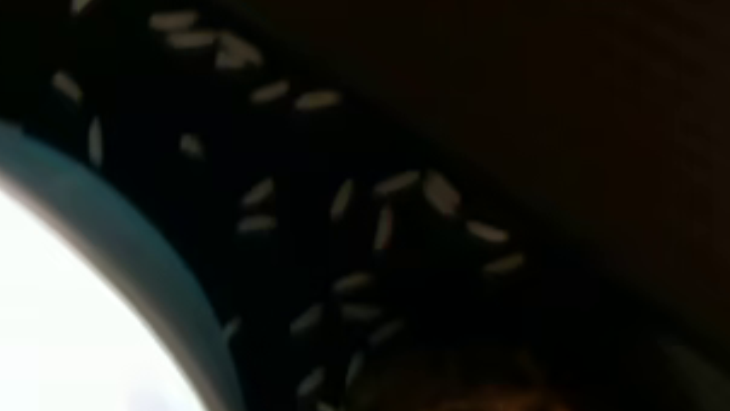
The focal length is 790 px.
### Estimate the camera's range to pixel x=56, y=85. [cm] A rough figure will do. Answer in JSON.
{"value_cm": 11}

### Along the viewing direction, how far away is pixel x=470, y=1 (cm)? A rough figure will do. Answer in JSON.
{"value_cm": 11}

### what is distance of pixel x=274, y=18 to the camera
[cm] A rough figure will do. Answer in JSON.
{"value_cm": 11}

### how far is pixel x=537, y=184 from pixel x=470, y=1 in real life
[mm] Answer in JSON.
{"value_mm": 28}

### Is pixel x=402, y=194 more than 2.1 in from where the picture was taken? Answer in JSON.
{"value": true}

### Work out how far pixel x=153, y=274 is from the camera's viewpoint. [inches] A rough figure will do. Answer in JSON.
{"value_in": 4}

